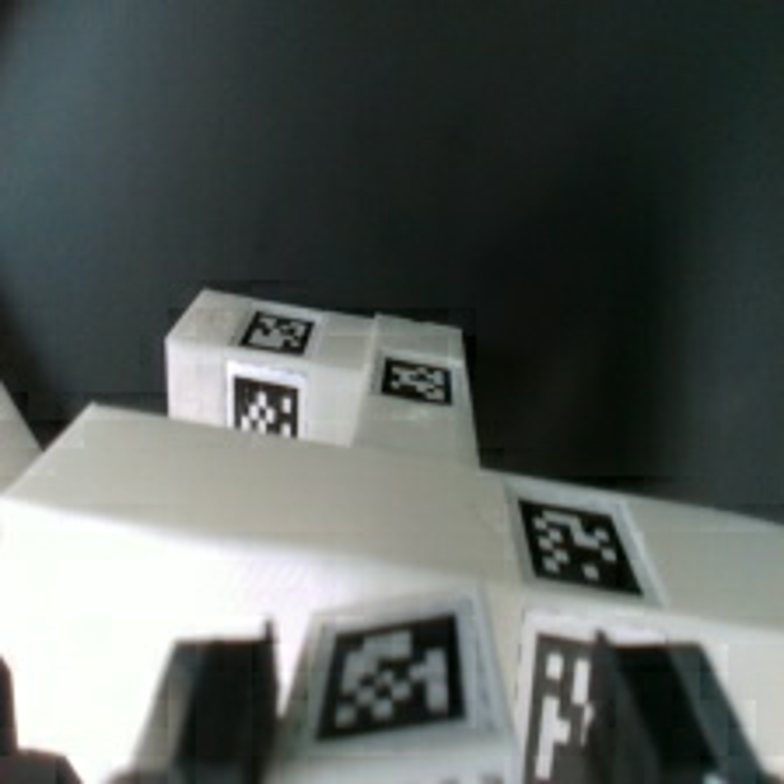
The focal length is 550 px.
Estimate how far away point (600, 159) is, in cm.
18.0
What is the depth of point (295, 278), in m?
0.19
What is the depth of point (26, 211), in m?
0.19
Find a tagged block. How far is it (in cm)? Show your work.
Position in the image: (316, 369)
Edge pixels: (168, 351), (361, 383)
Span in pixels = sqrt((361 - 168)^2 + (383 - 351)^2) = 196 px
True span ≈ 5.6 cm
Depth = focal length * true span / span in pixels = 550 * 5.6 / 196 = 15.7 cm
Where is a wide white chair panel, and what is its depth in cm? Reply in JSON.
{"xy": [211, 526], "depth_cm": 10.0}
